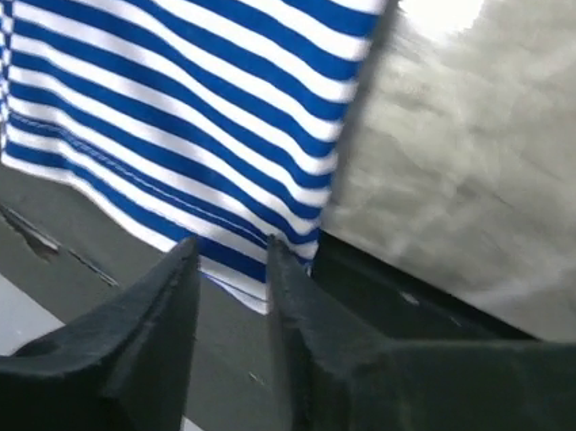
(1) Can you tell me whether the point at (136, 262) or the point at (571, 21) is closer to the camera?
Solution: point at (571, 21)
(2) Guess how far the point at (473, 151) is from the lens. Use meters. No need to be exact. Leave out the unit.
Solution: 0.11
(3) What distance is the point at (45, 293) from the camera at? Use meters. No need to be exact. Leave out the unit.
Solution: 0.25
